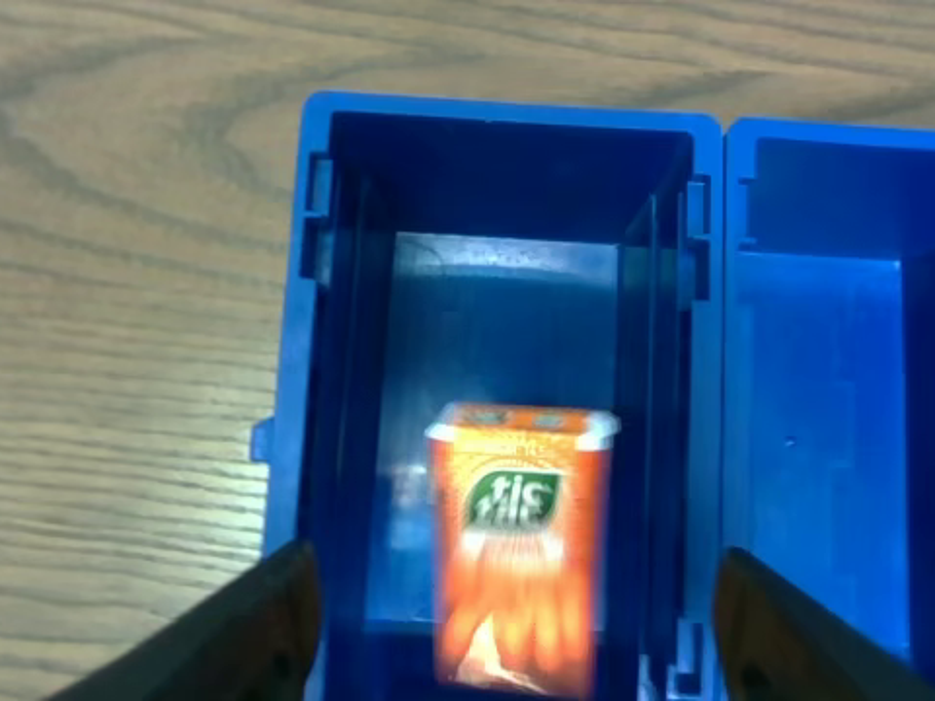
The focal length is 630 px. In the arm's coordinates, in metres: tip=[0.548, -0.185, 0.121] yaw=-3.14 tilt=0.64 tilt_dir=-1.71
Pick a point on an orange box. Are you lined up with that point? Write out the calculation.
Orange box: at (519, 456)
Where the gripper would land if lowered straight down: (492, 534)
Error right in the image ≈ 0.007 m
Error up in the image ≈ 0.020 m
Image right, in the arm's axes = (cos(yaw), sin(yaw)) = (cos(-3.14), sin(-3.14)) = (-1.000, -0.002)
Image up, in the arm's axes = (-sin(yaw), cos(yaw)) = (0.002, -1.000)
Move = error right × image right + error up × image up = 0.007 × (-1.000, -0.002) + 0.020 × (0.002, -1.000) = (-0.007, -0.020) m
New position = tip + move = (0.548, -0.185) + (-0.007, -0.020) = (0.541, -0.205) m
Distance to move = √((-0.007)² + (-0.020)²) = 0.021 m
Lined up (within 0.02 m)? 0.021 ≥ 0.02, so no
